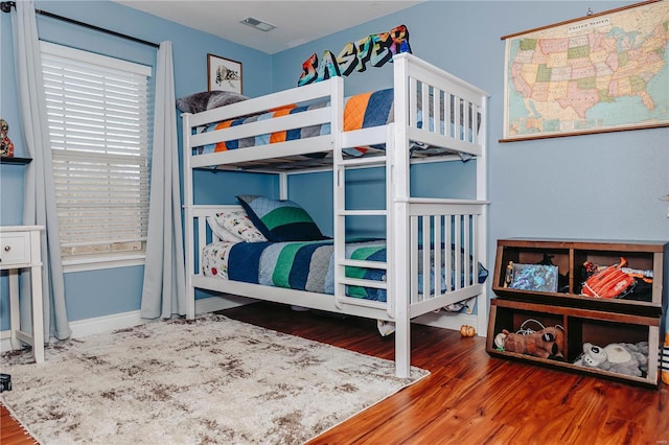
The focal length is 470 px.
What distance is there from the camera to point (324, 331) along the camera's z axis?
305 centimetres

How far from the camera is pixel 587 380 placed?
2139 millimetres

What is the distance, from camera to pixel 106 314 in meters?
3.12

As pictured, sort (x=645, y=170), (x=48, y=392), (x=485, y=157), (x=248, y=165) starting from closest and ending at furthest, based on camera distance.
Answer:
(x=48, y=392) → (x=645, y=170) → (x=485, y=157) → (x=248, y=165)

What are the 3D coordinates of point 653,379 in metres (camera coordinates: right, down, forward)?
(1.35, 0.67, 1.98)

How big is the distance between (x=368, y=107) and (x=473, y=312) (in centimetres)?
151

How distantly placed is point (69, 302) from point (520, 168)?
2.91 meters

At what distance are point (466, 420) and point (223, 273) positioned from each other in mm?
1952

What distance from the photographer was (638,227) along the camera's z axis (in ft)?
7.88

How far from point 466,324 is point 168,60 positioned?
107 inches

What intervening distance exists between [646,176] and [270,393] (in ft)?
7.01

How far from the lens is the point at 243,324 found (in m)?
3.23

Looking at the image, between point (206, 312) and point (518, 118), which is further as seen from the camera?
point (206, 312)

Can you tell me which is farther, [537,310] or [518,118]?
[518,118]

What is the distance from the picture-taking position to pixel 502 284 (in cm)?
252

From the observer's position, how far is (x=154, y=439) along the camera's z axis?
161cm

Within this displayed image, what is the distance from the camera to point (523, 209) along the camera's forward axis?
9.16ft

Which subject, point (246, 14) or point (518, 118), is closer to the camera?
point (518, 118)

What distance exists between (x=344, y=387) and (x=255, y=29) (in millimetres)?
2804

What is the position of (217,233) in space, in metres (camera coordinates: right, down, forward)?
(-0.87, 0.08, 3.48)

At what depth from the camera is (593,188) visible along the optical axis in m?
2.54

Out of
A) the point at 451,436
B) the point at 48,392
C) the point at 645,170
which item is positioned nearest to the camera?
the point at 451,436

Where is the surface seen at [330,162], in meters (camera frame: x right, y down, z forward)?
(-0.03, -0.45, 3.47)
